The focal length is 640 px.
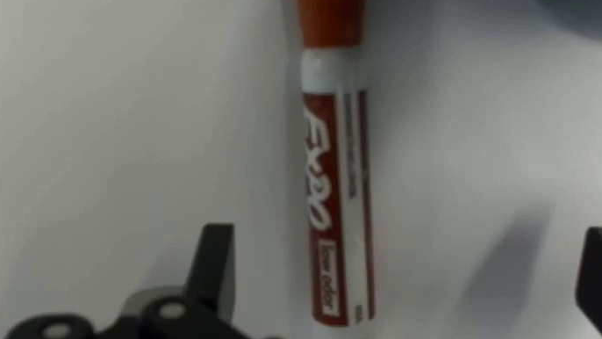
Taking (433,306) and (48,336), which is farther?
(433,306)

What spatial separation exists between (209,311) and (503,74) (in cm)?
10.2

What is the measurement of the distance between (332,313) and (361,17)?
3.10 inches

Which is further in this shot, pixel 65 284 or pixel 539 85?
pixel 65 284

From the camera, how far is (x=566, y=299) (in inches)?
7.22

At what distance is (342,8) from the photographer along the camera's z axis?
0.519ft

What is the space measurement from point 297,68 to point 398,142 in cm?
3.4

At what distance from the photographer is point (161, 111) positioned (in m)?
0.180

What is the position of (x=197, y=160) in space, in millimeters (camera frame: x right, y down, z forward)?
(-30, -3, 183)

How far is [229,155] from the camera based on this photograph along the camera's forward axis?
182mm

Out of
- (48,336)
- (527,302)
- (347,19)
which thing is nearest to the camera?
(48,336)

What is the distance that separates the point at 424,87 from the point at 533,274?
0.201ft

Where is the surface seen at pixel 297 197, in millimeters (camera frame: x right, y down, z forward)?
(-1, 8, 183)

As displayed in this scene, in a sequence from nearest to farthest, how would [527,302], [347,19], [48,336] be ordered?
[48,336]
[347,19]
[527,302]

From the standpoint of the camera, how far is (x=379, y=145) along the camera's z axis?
17.7 centimetres

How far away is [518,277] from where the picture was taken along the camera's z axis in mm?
183

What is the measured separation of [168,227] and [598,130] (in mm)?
121

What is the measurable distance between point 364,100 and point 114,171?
2.98 inches

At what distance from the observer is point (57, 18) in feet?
0.578

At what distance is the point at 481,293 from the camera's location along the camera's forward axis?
18.5 cm

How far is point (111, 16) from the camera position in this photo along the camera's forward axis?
17.5 cm

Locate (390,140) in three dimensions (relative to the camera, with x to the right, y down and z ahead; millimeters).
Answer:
(24, -8, 177)
